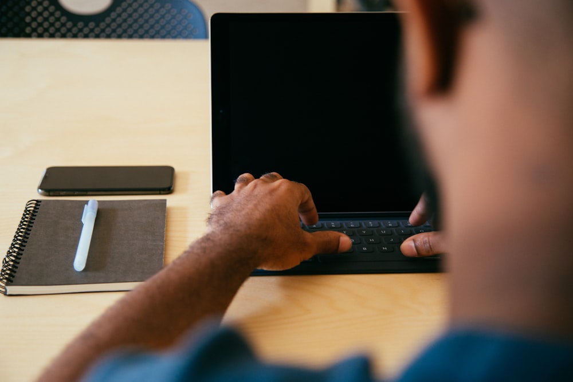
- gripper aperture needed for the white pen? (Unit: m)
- 0.011 m wide.
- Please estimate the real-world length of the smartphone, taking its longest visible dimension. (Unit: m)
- Looks like 0.151 m.
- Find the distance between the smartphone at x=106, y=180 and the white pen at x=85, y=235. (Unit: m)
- Close to 0.116 m.
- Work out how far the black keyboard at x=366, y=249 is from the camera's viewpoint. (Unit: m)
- Depth: 0.799 m.
